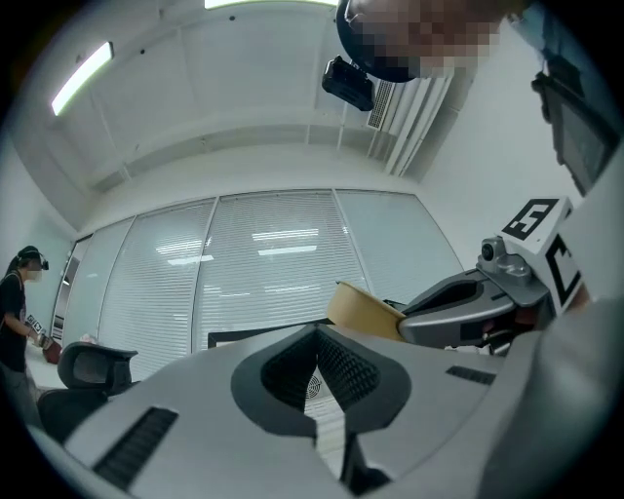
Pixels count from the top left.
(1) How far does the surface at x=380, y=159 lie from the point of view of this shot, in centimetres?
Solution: 176.3 centimetres
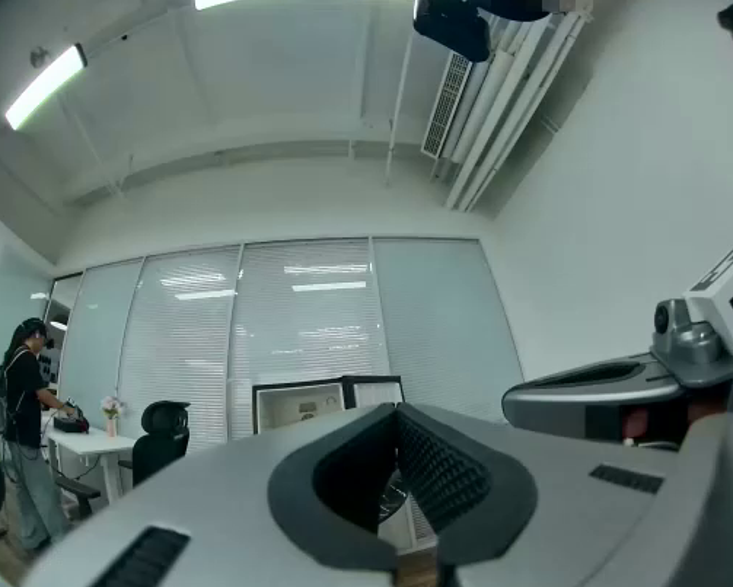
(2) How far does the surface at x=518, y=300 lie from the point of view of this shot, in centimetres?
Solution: 155.6 centimetres
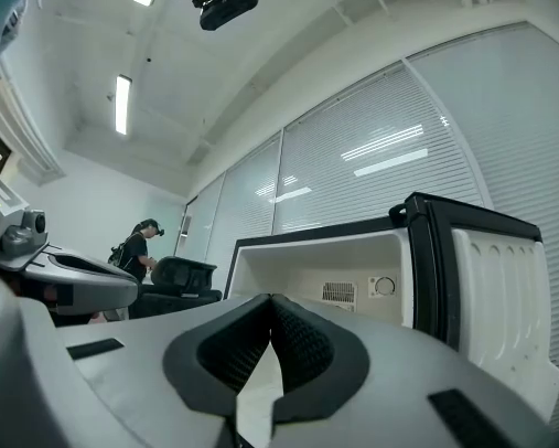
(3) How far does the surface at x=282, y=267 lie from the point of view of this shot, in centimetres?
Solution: 51.6 centimetres
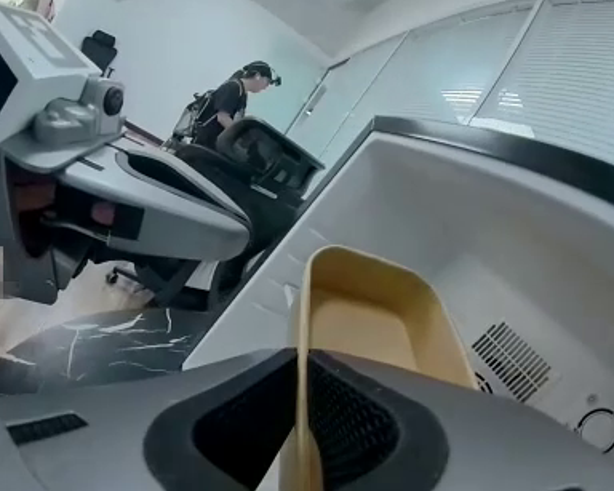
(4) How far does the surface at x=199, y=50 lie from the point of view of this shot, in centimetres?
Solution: 246.5 centimetres
